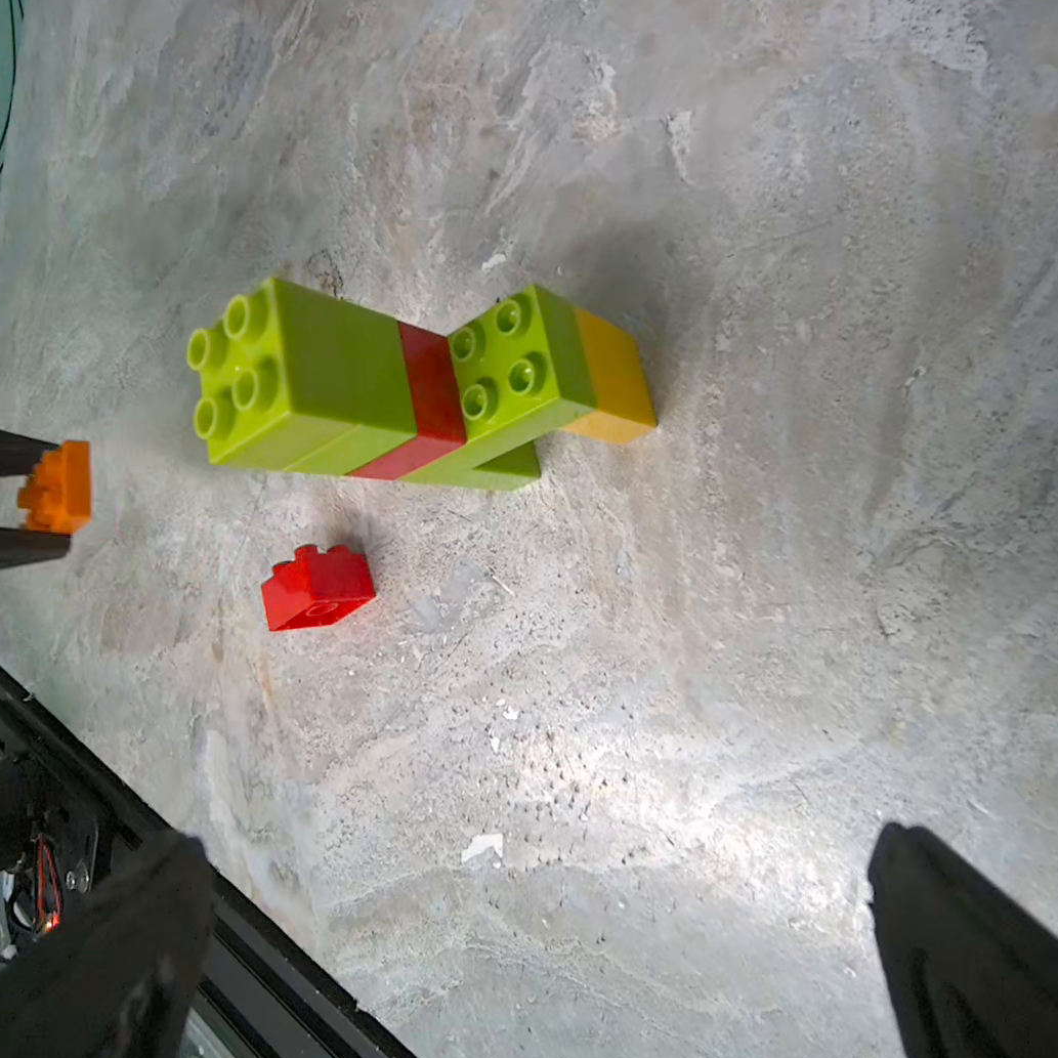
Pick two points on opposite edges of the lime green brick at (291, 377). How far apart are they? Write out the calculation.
Real size ≈ 4.8 cm
Endpoints: (202, 386), (405, 366)
Size in the image = √((405 - 202)² + (386 - 366)²) = 204 px
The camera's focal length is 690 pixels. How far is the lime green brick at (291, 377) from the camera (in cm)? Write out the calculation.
Depth = focal length · real size / size in the image = 690 · 4.8 / 204 = 16.2 cm
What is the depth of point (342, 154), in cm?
31.3
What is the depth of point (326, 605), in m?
0.27
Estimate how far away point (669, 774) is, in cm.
21.1
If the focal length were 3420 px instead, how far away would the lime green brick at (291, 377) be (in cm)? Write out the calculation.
Depth = focal length · real size / size in the image = 3420 · 4.8 / 204 = 80.5 cm
